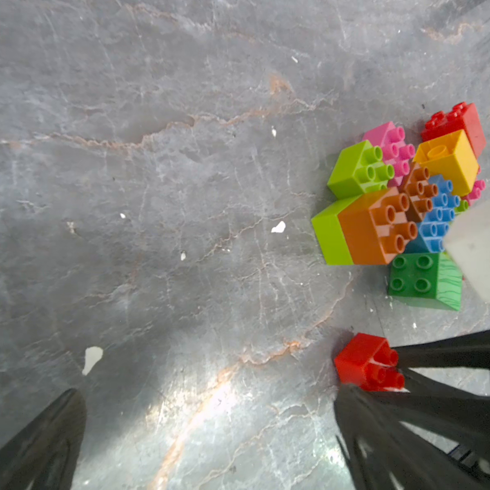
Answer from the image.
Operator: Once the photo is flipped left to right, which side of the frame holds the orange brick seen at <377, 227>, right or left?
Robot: left
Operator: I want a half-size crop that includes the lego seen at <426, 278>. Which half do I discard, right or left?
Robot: left
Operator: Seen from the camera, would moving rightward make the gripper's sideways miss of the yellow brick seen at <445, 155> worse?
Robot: no
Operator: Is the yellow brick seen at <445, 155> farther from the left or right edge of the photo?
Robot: left
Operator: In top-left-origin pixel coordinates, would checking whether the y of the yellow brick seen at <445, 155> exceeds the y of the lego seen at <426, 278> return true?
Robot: no
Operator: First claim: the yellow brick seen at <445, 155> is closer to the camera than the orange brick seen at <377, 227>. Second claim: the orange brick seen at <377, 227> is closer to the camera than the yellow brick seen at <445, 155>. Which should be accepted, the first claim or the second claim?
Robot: the second claim
